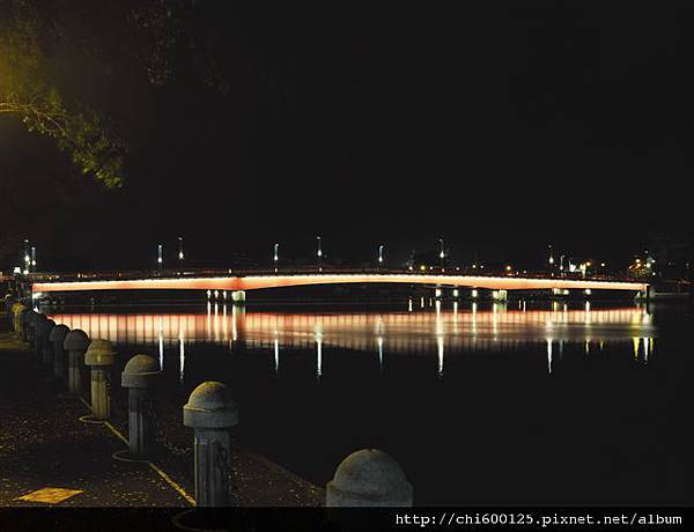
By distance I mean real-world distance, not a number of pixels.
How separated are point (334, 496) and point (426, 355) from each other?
128ft

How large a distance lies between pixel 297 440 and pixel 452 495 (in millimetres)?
5922

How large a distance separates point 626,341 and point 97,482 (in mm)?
50221

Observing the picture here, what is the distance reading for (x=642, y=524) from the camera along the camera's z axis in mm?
12727

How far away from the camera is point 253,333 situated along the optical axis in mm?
58031

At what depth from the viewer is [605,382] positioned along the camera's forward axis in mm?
34250

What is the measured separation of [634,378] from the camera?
3575 centimetres

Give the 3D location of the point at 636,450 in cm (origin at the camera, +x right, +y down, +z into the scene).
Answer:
(773, 492, 2092)

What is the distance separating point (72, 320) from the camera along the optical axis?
68000 mm

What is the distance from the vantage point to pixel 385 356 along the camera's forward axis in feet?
140

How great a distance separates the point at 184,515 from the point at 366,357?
35.1 m

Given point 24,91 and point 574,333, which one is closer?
point 24,91

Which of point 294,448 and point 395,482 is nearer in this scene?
point 395,482

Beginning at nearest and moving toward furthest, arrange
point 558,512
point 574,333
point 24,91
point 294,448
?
point 24,91, point 558,512, point 294,448, point 574,333

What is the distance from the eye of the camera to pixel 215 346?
4756 centimetres

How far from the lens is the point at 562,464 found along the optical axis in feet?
62.3

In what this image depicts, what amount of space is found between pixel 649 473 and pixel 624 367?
22732mm

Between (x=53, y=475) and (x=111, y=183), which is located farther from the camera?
(x=111, y=183)

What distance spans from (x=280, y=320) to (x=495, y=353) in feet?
106

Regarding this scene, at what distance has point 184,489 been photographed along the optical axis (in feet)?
25.7

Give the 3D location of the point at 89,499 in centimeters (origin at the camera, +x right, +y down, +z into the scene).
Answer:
(-245, 222, 747)

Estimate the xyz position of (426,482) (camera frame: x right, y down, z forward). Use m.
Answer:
(1.71, 4.68, 16.92)

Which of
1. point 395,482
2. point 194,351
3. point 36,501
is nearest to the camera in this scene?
point 395,482
